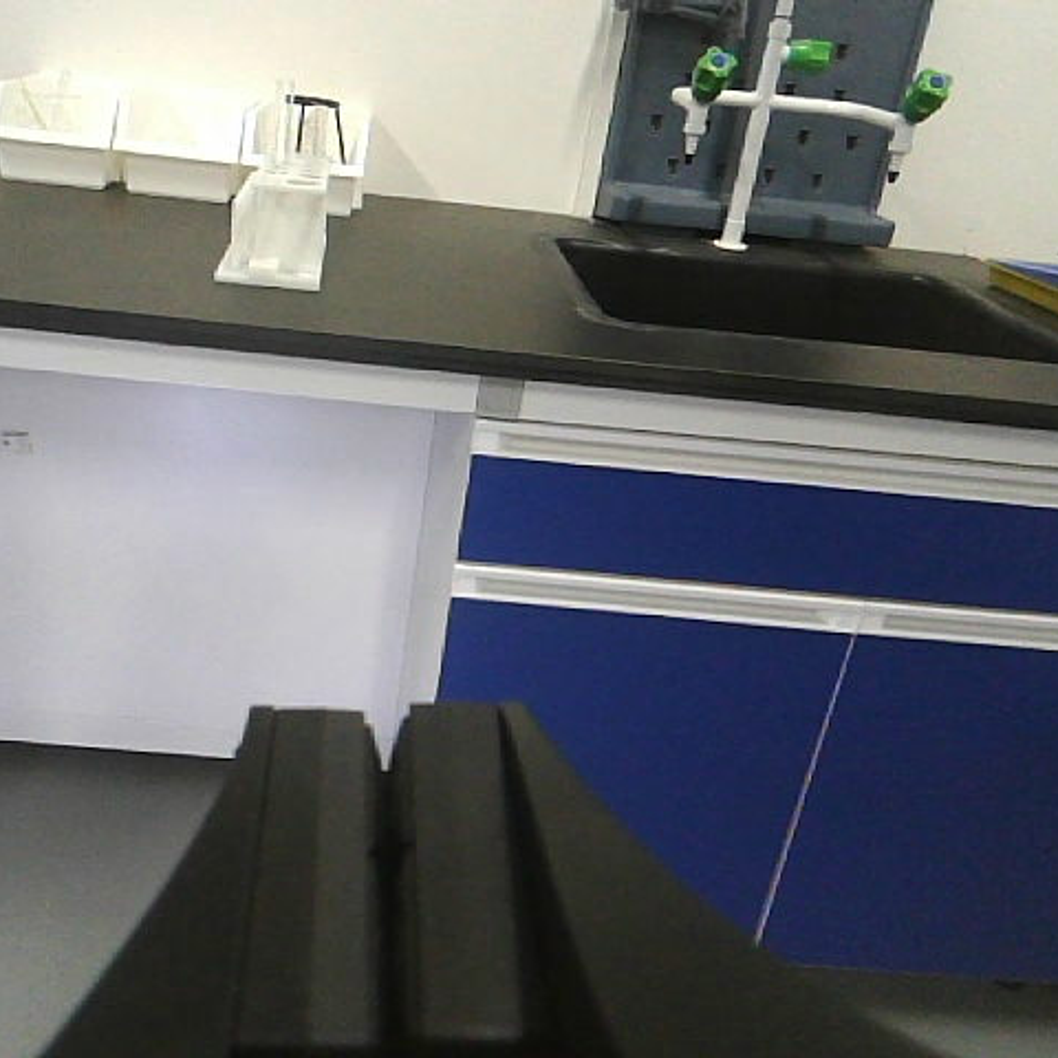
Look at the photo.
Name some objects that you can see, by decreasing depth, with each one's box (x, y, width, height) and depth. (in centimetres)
white plastic bin: [115, 90, 130, 113], 156.1 cm
gray drying rack: [595, 0, 337, 245], 155.6 cm
white plastic bin: [242, 101, 128, 115], 138.7 cm
white lab faucet: [670, 0, 282, 251], 119.3 cm
blue cabinet: [441, 600, 408, 332], 108.9 cm
white plastic stand: [214, 159, 114, 132], 104.3 cm

